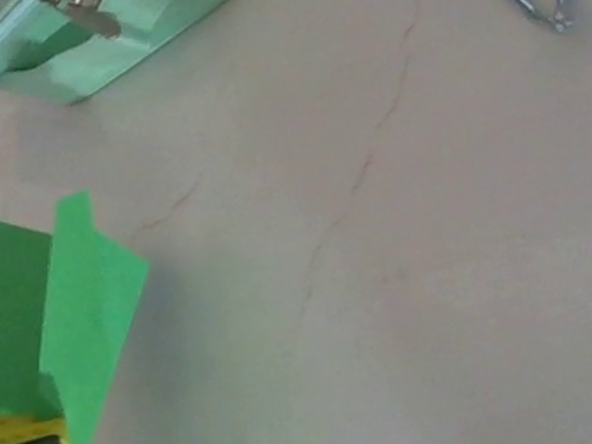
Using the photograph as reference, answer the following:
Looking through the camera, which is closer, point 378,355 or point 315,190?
point 378,355

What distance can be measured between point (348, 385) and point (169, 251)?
153 mm

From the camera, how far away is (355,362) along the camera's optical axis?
0.945 ft

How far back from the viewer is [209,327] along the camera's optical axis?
36.3 cm

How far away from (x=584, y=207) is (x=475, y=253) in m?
0.044

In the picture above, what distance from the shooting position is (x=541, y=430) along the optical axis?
226 mm

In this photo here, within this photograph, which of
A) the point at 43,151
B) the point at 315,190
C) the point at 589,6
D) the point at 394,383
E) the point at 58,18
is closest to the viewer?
the point at 589,6

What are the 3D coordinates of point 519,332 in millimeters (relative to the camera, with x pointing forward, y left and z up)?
(235, -78, -38)

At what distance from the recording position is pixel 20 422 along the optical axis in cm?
30.2

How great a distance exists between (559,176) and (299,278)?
0.131 m

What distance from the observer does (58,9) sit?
36.1 centimetres

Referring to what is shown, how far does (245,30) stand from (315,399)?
193mm

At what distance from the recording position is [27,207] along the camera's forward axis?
1.802 ft

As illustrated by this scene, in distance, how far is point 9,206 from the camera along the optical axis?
576mm

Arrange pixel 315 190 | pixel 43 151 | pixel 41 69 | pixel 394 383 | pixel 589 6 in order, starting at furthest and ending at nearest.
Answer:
1. pixel 43 151
2. pixel 41 69
3. pixel 315 190
4. pixel 394 383
5. pixel 589 6

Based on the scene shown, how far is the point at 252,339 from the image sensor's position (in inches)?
13.29

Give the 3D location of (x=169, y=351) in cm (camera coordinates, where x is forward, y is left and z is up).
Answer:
(38.8, 7.0, -7.3)

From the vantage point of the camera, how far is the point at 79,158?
1.611ft

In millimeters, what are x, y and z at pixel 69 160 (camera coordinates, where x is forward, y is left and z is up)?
(502, 162, 44)

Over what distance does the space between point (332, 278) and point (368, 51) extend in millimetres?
100

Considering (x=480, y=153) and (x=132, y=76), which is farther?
(x=132, y=76)

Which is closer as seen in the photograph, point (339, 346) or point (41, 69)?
point (339, 346)

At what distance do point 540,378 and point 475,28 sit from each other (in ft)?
0.433
